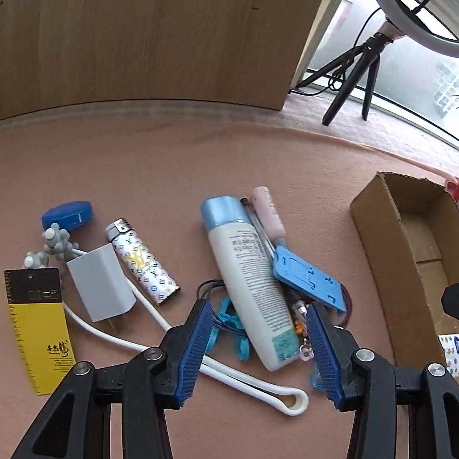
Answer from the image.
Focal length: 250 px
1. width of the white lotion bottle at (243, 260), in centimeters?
About 3.8 centimeters, judging by the image.
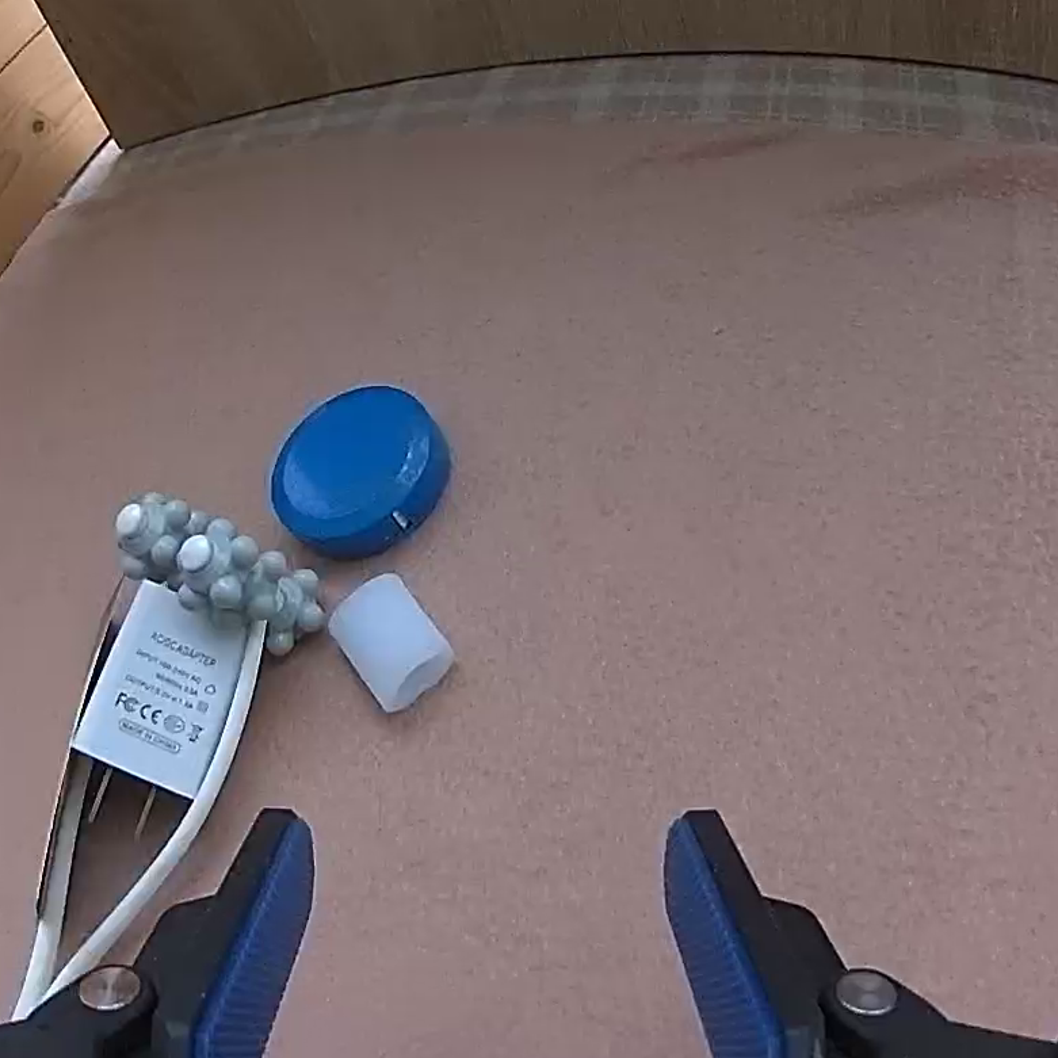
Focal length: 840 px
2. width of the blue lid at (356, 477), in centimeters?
About 4.9 centimeters, judging by the image.
